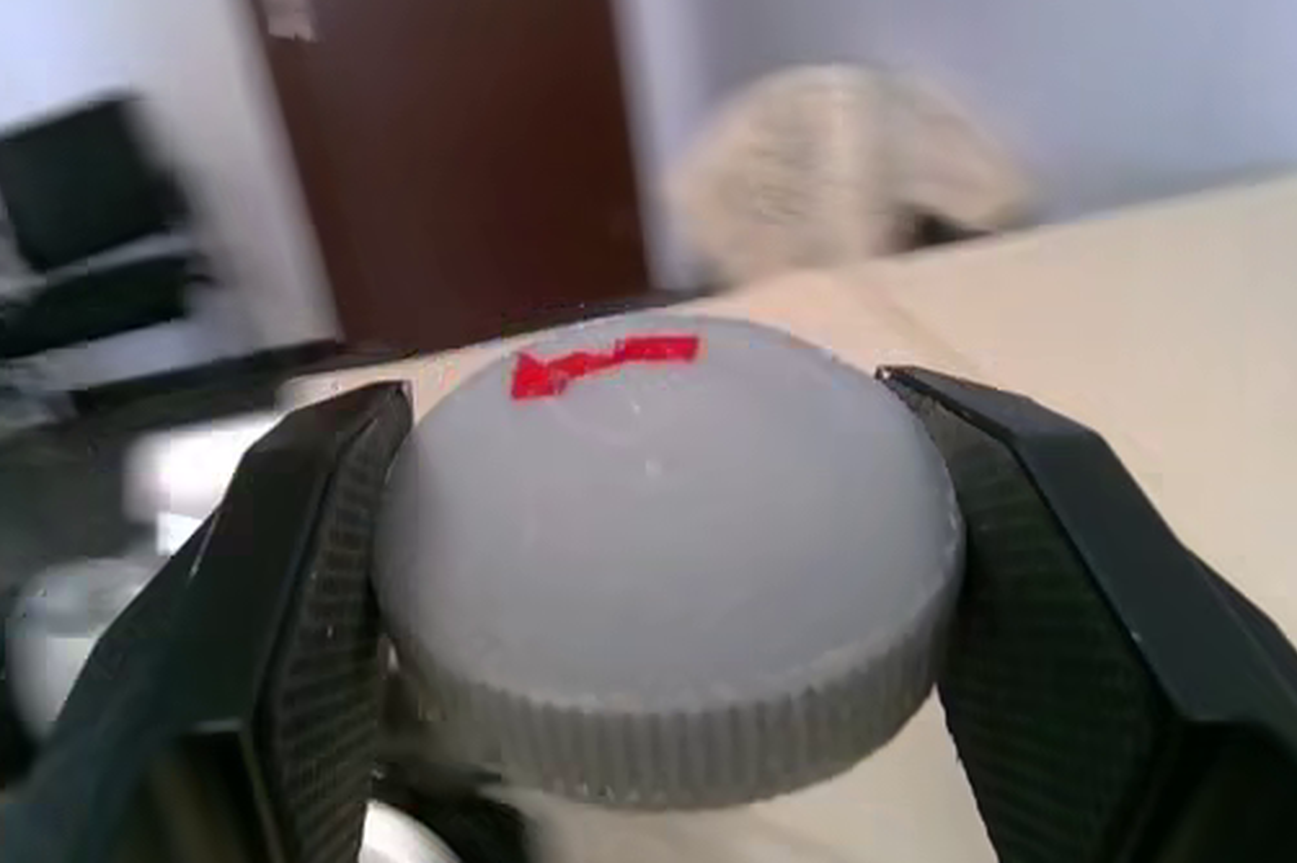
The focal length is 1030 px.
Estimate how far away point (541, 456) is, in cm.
8.4
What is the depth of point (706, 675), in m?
0.069
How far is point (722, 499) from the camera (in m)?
0.078
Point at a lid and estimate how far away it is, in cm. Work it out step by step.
Location: (665, 559)
Opposite edges: (379, 539), (958, 586)
Size in pixels = sqrt((958 - 379)^2 + (586 - 539)^2) = 581 px
Physical size ≈ 4.6 cm
Depth = focal length * physical size / size in pixels = 1030 * 4.6 / 581 = 8.2 cm
